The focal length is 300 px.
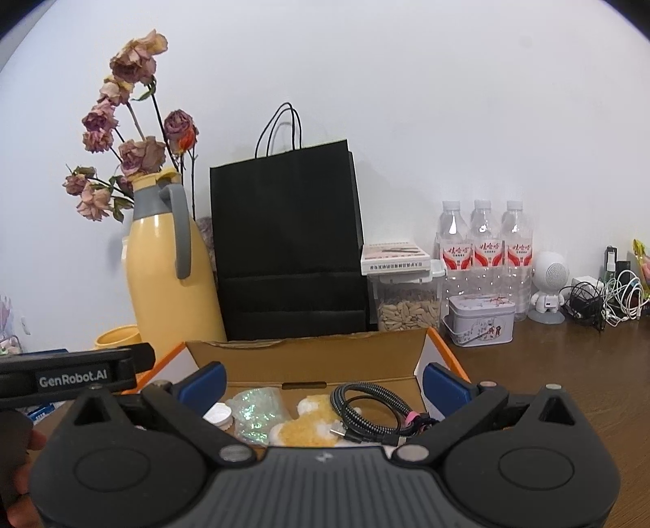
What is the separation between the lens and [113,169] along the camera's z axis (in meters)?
0.619

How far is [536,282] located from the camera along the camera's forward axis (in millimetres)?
475

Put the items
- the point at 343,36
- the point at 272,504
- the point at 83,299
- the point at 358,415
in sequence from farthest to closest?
1. the point at 83,299
2. the point at 343,36
3. the point at 358,415
4. the point at 272,504

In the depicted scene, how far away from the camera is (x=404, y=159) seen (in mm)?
508

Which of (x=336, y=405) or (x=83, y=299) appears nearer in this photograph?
(x=336, y=405)

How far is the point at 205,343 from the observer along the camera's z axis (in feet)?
1.247

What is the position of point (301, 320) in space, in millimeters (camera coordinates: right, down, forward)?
(-40, 45, 498)

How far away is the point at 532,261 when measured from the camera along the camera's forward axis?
0.481 metres

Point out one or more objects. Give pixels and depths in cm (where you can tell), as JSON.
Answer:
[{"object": "small printed tin", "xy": [479, 319], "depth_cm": 42.0}, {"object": "wooden table", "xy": [569, 366], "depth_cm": 31.6}, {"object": "white figurine", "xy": [549, 284], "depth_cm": 45.2}, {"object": "glittery clear packet", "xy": [260, 410]}, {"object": "coiled black cable", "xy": [374, 406]}]

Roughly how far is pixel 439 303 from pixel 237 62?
0.640 meters

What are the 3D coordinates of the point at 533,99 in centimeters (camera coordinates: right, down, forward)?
(42.7, -39.8, 41.3)

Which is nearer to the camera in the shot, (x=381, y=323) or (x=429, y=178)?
(x=381, y=323)

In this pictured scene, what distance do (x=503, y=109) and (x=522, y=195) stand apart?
18.0 centimetres

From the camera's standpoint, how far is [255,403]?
0.260m

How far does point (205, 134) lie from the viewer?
55.5 cm

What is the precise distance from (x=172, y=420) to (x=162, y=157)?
49.7 cm

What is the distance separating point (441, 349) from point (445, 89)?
1.602ft

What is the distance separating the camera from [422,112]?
47.4 cm
